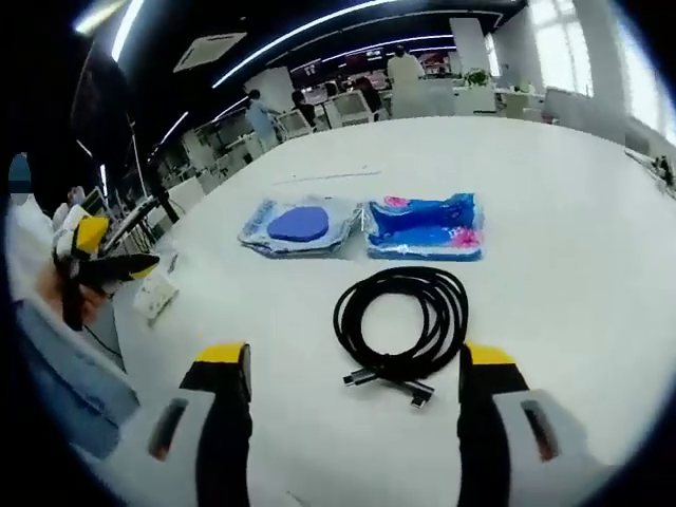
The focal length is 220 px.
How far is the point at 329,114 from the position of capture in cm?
302.2

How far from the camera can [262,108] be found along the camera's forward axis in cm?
293.6

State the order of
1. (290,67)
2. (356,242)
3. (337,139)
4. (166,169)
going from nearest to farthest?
(356,242)
(337,139)
(166,169)
(290,67)

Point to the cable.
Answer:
(402, 320)

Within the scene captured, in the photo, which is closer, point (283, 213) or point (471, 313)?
point (471, 313)

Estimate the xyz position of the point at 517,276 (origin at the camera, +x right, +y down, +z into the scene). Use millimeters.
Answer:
(163, 29, 171)

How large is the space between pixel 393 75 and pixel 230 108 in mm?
4220

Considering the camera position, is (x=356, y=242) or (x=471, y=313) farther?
(x=356, y=242)

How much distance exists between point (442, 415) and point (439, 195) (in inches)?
11.18

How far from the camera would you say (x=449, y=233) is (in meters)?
0.232

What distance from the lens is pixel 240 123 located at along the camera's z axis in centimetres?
435.8

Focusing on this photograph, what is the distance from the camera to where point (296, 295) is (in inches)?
9.23

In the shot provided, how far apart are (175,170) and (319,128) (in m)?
3.784

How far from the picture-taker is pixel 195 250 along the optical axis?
403 millimetres

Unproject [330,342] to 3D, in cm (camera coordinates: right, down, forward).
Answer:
(-1.7, 8.4, 18.1)

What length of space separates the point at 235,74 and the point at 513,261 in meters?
6.011

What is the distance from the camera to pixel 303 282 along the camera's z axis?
247mm

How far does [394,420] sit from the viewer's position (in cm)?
11.7
